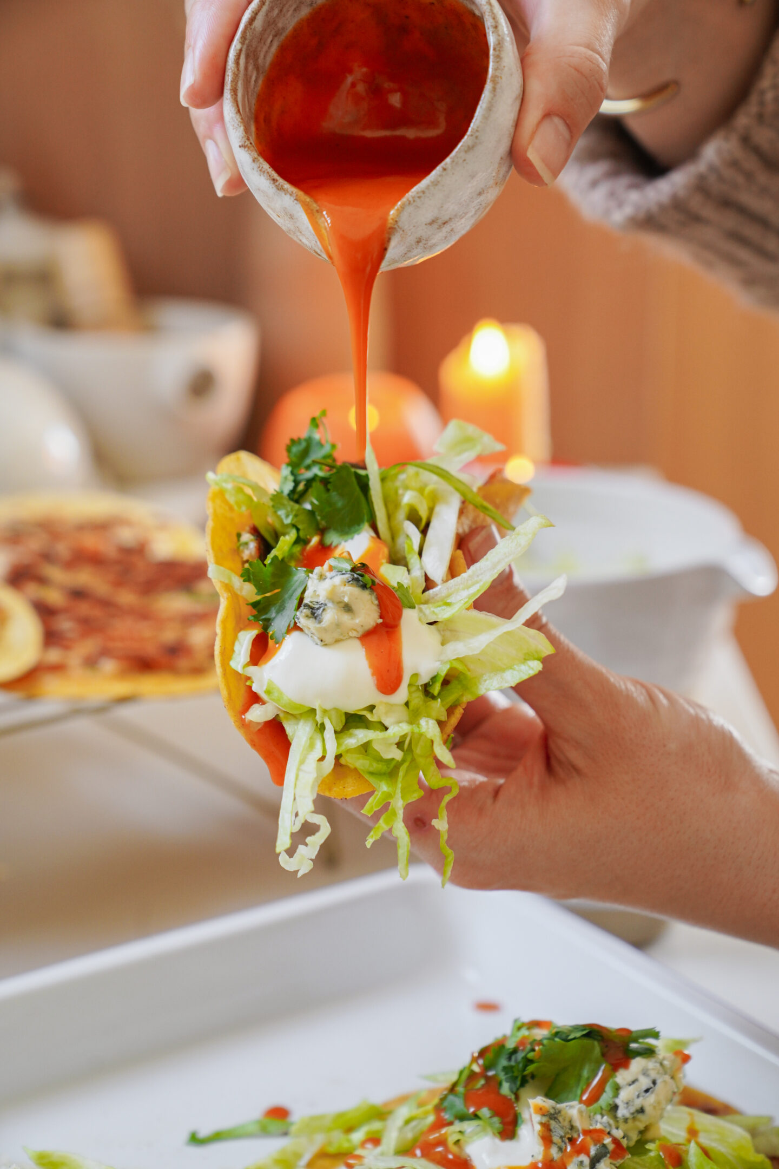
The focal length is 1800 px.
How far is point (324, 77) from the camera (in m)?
0.478
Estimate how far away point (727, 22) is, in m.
0.651
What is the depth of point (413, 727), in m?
0.465
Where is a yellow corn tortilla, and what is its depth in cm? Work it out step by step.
Location: (243, 611)
Endpoints: (217, 466), (360, 794)
Apparent size = sqrt((360 - 217)^2 + (794 - 466)^2) = 358 px
Actual size: about 9.7 cm
Distance from the camera = focal length * actual size / apparent size = 1800 * 9.7 / 358 = 48.8 cm
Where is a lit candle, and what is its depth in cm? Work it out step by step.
Location: (385, 419)
Endpoints: (269, 419), (439, 419)
Apparent size = 439 - 269 = 170 px
Actual size: about 9.2 cm
Distance from the camera = focal length * actual size / apparent size = 1800 * 9.2 / 170 = 97.4 cm
